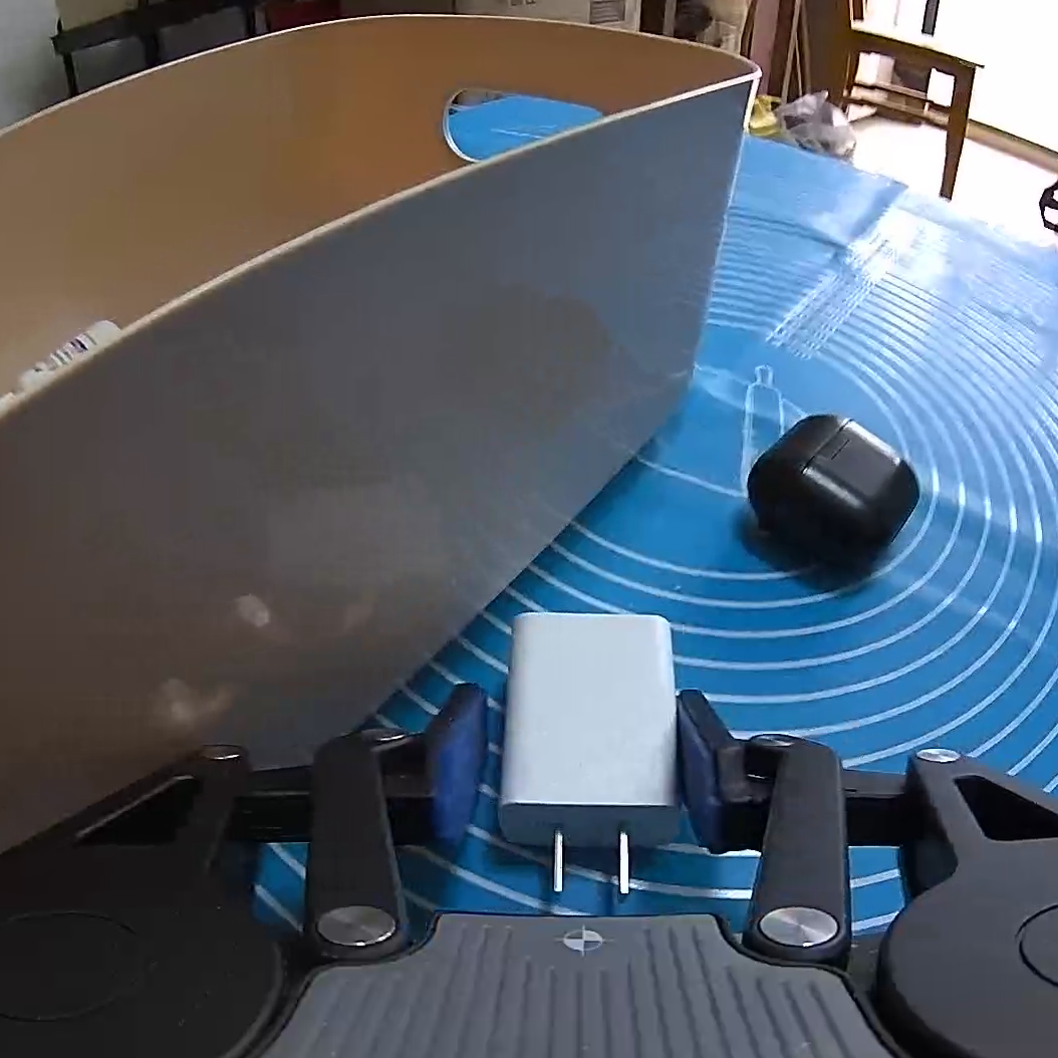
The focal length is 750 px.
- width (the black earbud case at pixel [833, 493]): 1.7 inches
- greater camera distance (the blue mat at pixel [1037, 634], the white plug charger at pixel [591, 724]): the blue mat
